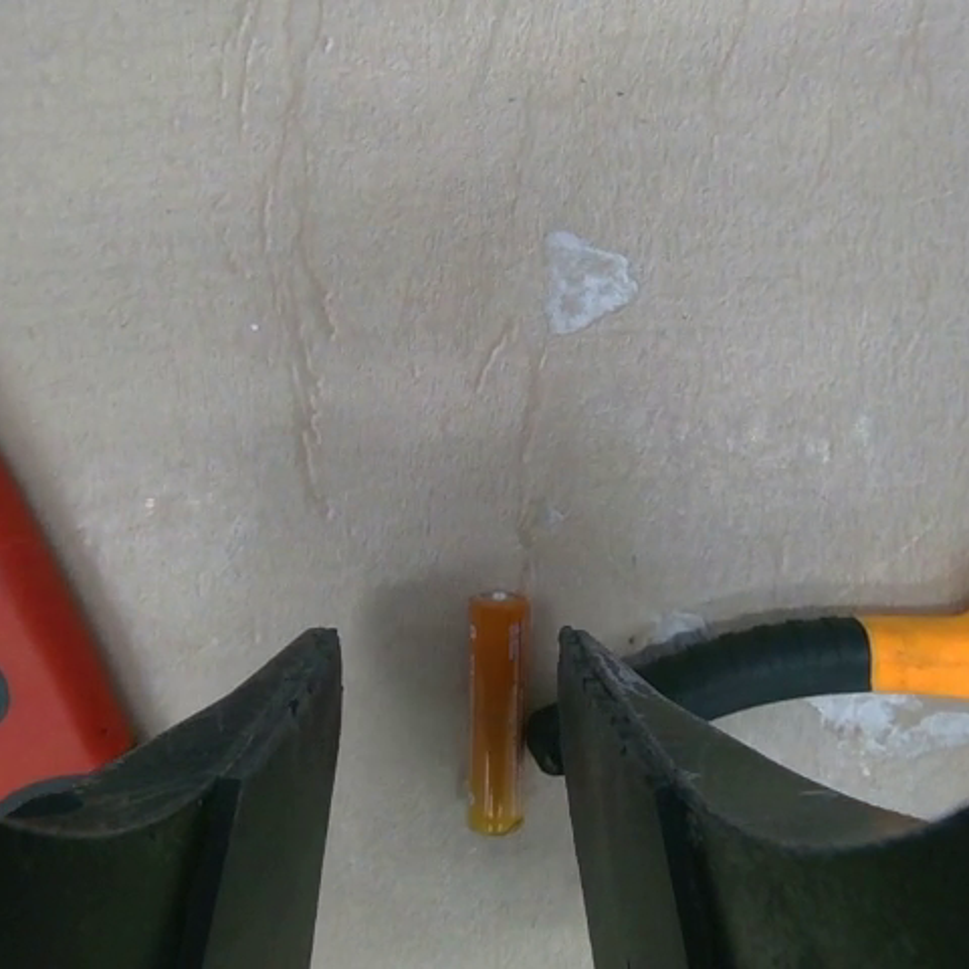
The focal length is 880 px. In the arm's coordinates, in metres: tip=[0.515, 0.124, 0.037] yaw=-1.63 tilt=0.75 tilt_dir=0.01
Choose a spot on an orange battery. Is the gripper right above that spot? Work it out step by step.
Orange battery: pixel (495, 606)
Going straight down, the gripper lands at: (455, 632)
Gap right in the image ≈ 0.008 m
Gap up in the image ≈ 0.006 m
Image right, in the arm's axes = (cos(yaw), sin(yaw)) = (cos(-1.63), sin(-1.63)) = (-0.059, -0.998)
Image up, in the arm's axes = (-sin(yaw), cos(yaw)) = (0.998, -0.059)
Move = gap right · image right + gap up · image up = 0.008 · (-0.059, -0.998) + 0.006 · (0.998, -0.059) = (0.006, -0.008) m
New position = tip + move = (0.515, 0.124) + (0.006, -0.008) = (0.521, 0.116) m
Length of the move = √(0.006² + (-0.008)²) = 0.010 m
Lined up (within 0.02 m)? 0.010 < 0.02, so yes
